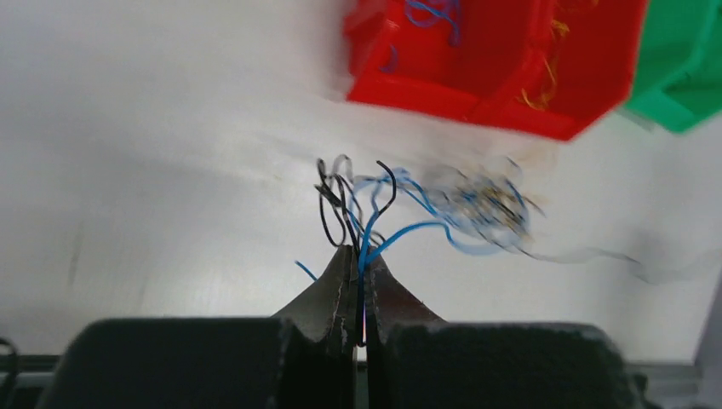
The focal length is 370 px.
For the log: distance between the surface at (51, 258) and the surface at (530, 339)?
~29.1 cm

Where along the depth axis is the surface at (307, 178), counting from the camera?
~29.0 cm

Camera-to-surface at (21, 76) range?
~20.9 cm

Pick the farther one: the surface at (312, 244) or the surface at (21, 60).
the surface at (312, 244)

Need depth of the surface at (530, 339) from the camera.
~3.2 cm

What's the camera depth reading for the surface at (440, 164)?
~33.9 cm

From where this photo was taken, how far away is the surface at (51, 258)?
~23.0 cm

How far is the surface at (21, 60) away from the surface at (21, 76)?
~0.9 cm

